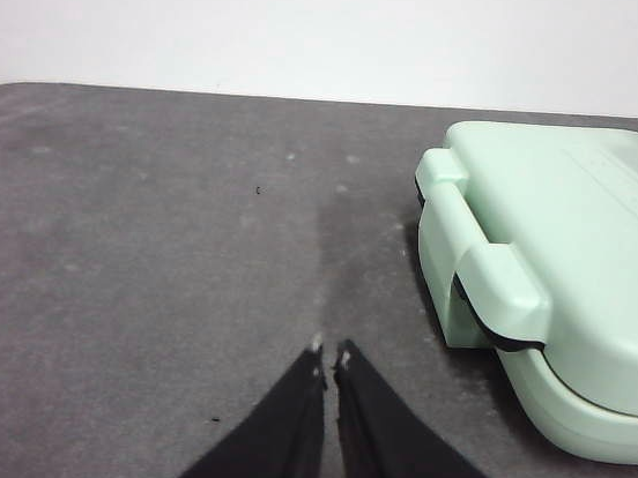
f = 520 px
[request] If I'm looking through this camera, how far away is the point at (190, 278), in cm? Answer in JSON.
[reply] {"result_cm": 35.2}
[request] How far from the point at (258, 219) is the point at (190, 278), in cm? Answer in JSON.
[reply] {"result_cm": 9.1}
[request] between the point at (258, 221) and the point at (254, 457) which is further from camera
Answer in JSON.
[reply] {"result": "point at (258, 221)"}
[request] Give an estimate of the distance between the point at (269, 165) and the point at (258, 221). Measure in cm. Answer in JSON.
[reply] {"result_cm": 11.0}
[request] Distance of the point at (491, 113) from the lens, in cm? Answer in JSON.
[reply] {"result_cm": 71.0}
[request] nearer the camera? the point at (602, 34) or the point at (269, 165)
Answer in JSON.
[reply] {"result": "point at (269, 165)"}
